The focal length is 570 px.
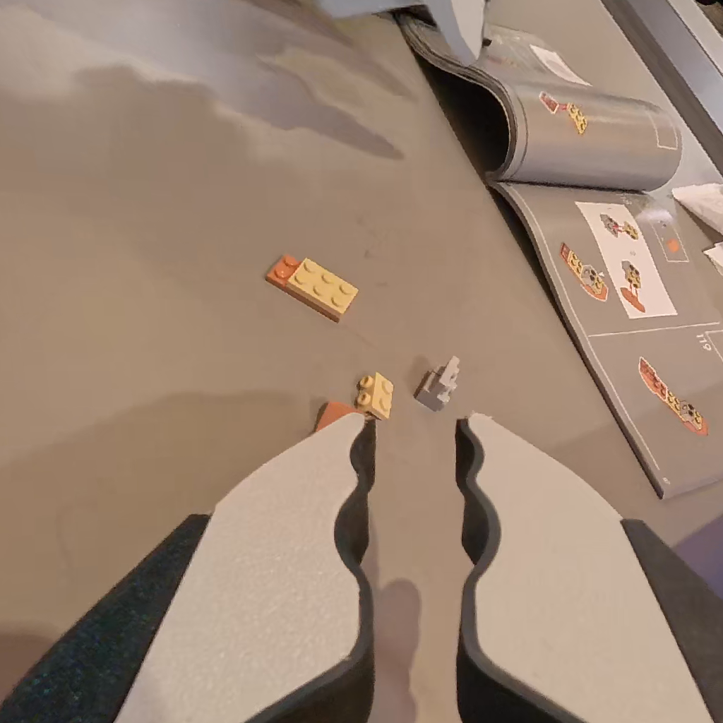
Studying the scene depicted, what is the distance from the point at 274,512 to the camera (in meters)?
0.093

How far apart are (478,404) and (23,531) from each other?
162mm

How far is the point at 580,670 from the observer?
0.204 feet

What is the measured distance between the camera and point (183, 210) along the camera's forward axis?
0.798ft

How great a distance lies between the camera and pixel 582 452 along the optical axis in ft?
0.778

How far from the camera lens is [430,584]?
180 millimetres

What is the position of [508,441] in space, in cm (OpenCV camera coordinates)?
(3.0, 1.7, 11.2)

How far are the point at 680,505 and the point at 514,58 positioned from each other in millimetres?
318

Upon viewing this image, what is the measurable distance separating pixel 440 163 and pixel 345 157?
56mm

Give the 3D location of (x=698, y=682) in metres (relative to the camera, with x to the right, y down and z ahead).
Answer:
(0.041, 0.039, 0.059)

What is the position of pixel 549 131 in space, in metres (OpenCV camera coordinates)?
(0.100, -0.115, 0.313)

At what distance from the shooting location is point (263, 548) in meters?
0.086

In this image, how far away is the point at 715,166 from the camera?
0.458 meters

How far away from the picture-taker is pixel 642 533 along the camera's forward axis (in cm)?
8.4

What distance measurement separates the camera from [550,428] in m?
0.239
